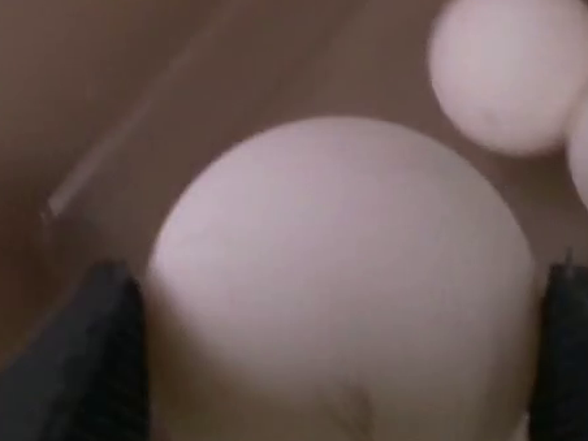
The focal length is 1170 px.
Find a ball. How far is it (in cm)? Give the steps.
Position in the image: (341, 271)
Edge pixels: (148, 317), (536, 317)
Apparent span = 536 - 148 = 388 px
Real span: about 3.5 cm
Depth = focal length * real span / apparent span = 1170 * 3.5 / 388 = 10.6 cm
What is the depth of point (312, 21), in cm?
32.5
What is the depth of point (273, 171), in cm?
11.1
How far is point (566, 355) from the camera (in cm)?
10.4
